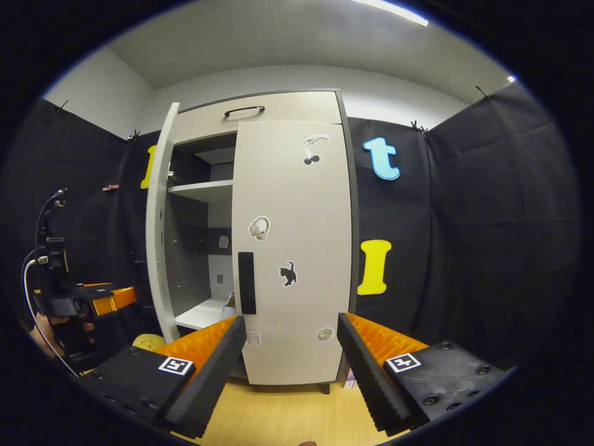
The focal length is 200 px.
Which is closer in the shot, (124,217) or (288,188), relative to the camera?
(288,188)

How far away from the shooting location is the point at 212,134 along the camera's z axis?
467 millimetres

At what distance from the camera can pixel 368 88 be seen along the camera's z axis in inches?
45.56

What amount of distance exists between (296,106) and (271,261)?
0.467 m

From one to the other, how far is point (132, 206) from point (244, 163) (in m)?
0.903

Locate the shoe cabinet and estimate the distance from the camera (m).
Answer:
(286, 111), 0.463 m

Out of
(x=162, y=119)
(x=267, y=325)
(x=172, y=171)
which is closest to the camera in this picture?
(x=267, y=325)

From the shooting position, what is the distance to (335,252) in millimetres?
426

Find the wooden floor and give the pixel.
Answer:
(286, 409)

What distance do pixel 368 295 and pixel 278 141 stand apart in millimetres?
944

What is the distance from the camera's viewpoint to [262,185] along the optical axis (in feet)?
1.461

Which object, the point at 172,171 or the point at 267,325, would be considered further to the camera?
the point at 172,171

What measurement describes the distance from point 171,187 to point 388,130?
1209mm

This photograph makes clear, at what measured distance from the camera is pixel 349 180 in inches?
17.19

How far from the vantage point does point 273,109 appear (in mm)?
467

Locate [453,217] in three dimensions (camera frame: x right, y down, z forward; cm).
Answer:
(82.1, -3.8, 80.6)

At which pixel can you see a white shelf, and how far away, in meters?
(203,189), 0.508 meters

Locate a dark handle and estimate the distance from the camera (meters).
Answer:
(245, 282), 0.412 meters

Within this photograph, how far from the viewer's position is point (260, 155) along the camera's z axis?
452mm

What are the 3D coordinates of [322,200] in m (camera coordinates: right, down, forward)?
(0.056, -0.057, 0.436)

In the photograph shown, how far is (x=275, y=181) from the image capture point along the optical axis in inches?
17.52
